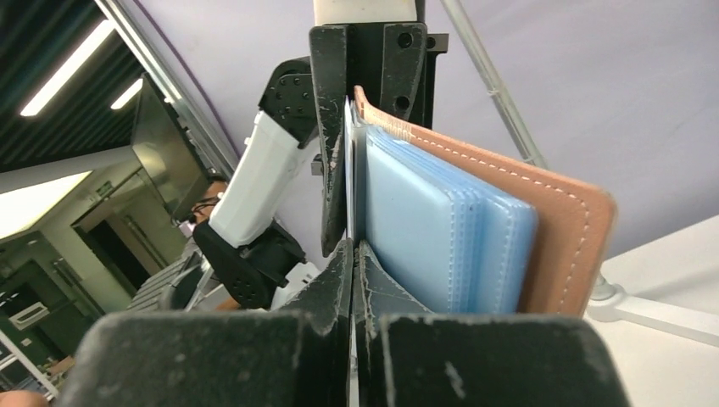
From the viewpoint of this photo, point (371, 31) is 19.8 centimetres away.
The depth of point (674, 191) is 59.9 centimetres.
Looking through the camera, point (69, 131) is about 361.5 centimetres away.
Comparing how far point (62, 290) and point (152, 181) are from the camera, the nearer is point (152, 181).
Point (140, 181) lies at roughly 467.4 centimetres from the camera.
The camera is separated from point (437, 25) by 59.8 centimetres.
